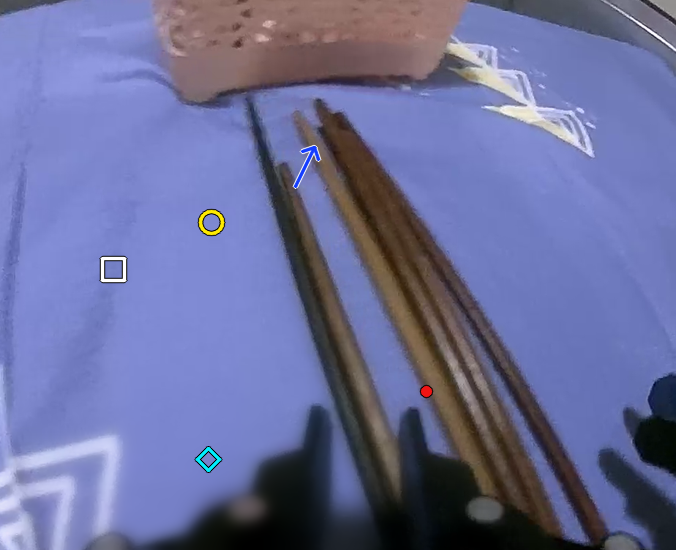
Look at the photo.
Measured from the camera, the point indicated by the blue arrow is 19 cm away.
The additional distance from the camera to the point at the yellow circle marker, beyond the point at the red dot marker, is 2 cm.
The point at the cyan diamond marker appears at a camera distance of 11 cm.
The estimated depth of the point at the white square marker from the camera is 14 cm.
